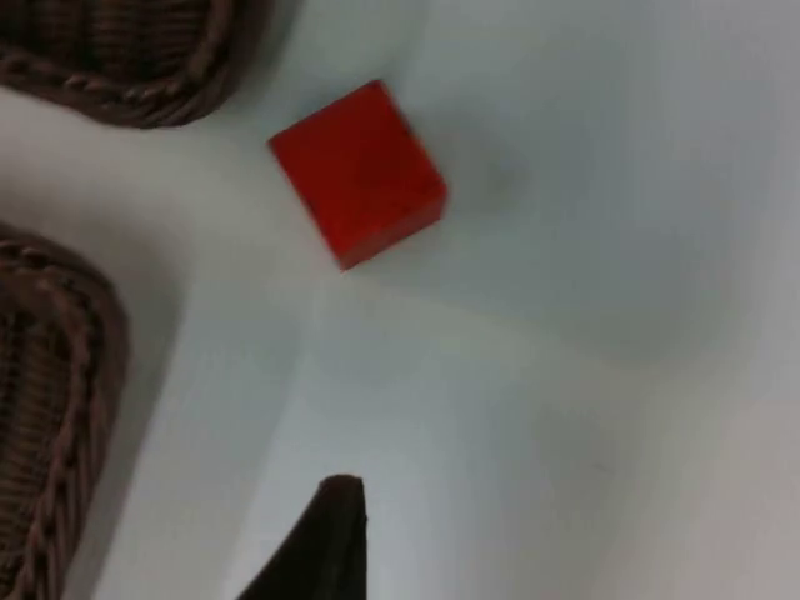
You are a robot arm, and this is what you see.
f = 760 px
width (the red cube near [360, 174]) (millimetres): 48
